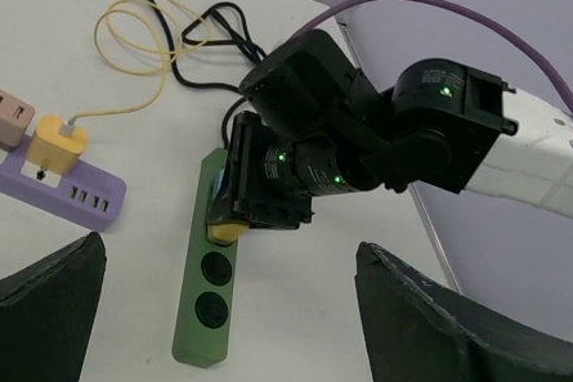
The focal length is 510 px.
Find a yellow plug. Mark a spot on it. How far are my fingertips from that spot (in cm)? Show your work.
Where the fingertips would meet: at (229, 251), depth ≈ 14.9 cm
Yellow plug: at (58, 145), depth ≈ 42.9 cm
Forward = object depth - fingertip depth = 42.9 - 14.9 = 28.0 cm
Right of the fingertips ≈ -15.7 cm
Down from the fingertips ≈ -5.6 cm
Straight-line distance = √(forward² + right² + down²) = √(28.0² + (-15.7)² + (-5.6)²) = 32.6 cm
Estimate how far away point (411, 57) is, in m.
0.960
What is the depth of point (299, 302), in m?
0.608
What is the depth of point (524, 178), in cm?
32.8
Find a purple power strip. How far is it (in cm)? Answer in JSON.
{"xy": [86, 197], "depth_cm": 47.0}
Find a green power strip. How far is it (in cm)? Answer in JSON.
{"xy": [204, 315], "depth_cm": 48.6}
